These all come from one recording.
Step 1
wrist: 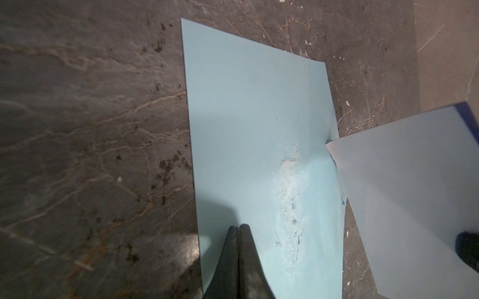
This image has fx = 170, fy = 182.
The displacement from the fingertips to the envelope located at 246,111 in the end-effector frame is 1 cm to the right, 6 cm up and 4 cm forward.
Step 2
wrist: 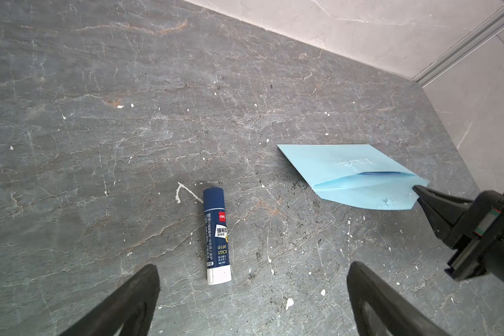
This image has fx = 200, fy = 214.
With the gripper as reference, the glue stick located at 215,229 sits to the left.
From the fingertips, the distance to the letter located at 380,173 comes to 31 cm.
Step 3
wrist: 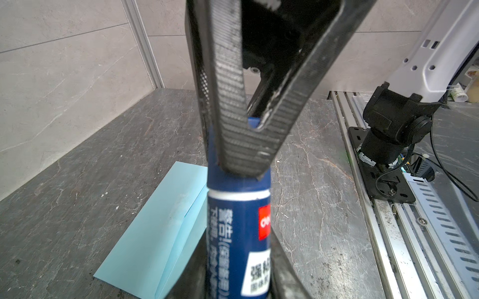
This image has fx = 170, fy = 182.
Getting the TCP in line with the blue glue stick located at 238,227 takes 0 cm to the right and 4 cm up.
